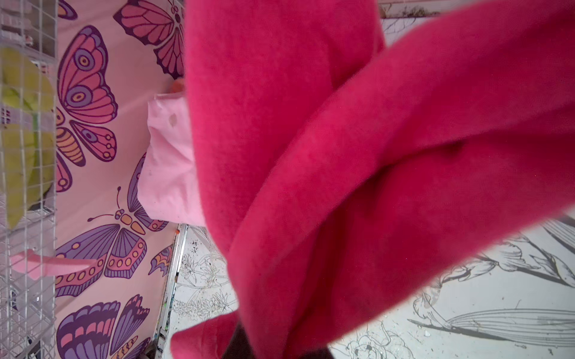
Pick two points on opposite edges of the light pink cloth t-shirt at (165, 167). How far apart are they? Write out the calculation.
Physical span: about 18.9 cm
Edges: (155, 98), (173, 221)
Apparent span = sqrt((173 - 155)^2 + (221 - 98)^2) = 124 px
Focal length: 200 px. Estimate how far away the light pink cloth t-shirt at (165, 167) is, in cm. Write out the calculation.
Distance from the camera = focal length * physical span / apparent span = 200 * 18.9 / 124 = 30.5 cm
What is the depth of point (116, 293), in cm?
38.0
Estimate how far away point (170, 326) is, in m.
0.41
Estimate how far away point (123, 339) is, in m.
0.41
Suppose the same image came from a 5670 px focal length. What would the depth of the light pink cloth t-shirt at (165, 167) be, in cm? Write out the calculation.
Distance from the camera = focal length * physical span / apparent span = 5670 * 18.9 / 124 = 864.2 cm
